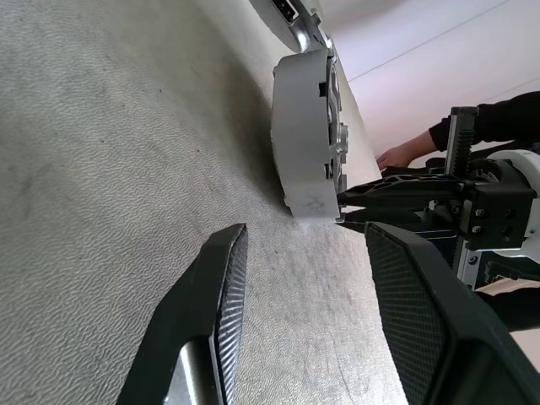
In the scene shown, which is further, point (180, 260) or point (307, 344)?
point (307, 344)

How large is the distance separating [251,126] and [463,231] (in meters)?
0.140

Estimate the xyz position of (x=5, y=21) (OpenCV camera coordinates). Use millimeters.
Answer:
(-79, -54, 98)

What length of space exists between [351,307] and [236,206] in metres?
0.142

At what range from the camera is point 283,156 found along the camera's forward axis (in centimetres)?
19.6

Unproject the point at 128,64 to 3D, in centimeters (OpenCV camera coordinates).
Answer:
(-5.9, -5.7, 13.5)

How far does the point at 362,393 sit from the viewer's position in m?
0.218

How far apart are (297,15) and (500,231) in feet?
0.543

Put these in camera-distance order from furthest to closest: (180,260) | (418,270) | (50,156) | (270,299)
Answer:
(270,299) → (180,260) → (50,156) → (418,270)

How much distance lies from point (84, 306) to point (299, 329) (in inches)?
4.68

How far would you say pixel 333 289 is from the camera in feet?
0.780

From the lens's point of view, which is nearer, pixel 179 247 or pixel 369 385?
pixel 179 247

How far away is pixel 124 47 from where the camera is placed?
136 millimetres

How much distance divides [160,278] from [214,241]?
0.035m

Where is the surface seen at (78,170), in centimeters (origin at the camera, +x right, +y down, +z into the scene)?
(-6.0, -1.0, 10.2)

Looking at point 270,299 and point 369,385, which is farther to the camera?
point 369,385

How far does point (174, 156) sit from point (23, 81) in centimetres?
5.8

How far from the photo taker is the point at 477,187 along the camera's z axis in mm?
179

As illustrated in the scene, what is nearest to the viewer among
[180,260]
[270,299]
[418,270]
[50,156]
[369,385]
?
[418,270]

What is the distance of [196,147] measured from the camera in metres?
0.157

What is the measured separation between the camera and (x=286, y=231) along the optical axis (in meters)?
0.204

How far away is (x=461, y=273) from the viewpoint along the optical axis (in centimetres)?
19.3

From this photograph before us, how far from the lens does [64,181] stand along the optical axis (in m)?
0.097
